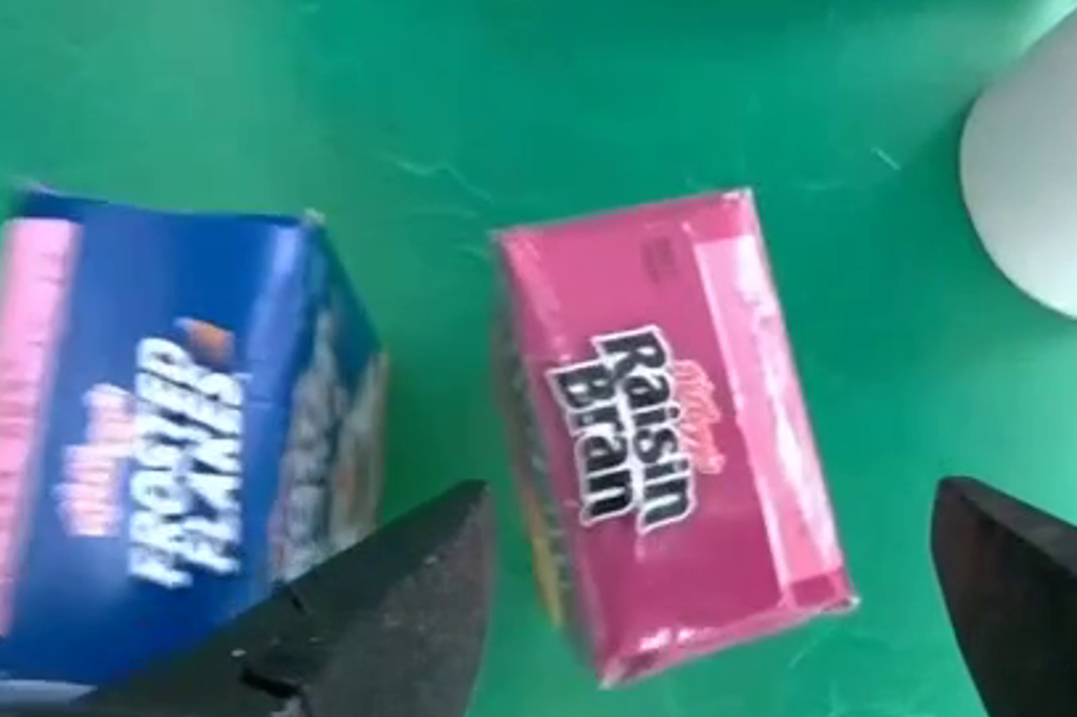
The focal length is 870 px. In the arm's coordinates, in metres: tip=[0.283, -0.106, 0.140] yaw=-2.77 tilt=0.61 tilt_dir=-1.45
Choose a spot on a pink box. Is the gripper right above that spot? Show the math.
Pink box: pixel (665, 432)
Where the gripper would land: (703, 535)
Error right in the picture ≈ -0.006 m
Error up in the picture ≈ 0.015 m
Picture right, in the arm's axes = (cos(yaw), sin(yaw)) = (cos(-2.77), sin(-2.77)) = (-0.932, -0.363)
Picture up, in the arm's axes = (-sin(yaw), cos(yaw)) = (0.363, -0.932)
Move = error right × picture right + error up × picture up = -0.006 × (-0.932, -0.363) + 0.015 × (0.363, -0.932) = (0.011, -0.012) m
Goal = tip + move = (0.283, -0.106) + (0.011, -0.012) = (0.294, -0.118) m
Length of the move = √(0.011² + (-0.012)²) = 0.016 m
Lined up (within 0.02 m)? 0.016 < 0.02, so yes
